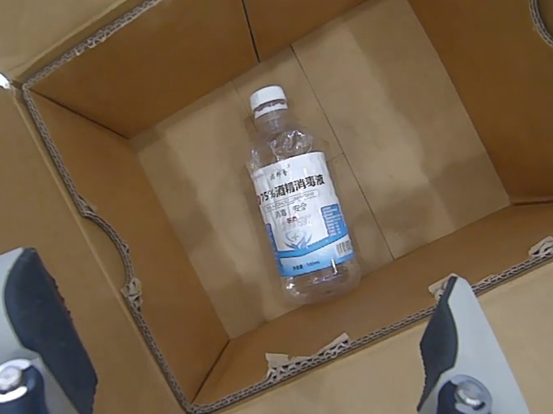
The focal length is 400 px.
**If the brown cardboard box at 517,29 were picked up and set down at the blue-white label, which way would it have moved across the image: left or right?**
left

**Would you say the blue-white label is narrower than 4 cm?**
no

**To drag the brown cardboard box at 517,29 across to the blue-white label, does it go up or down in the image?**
down

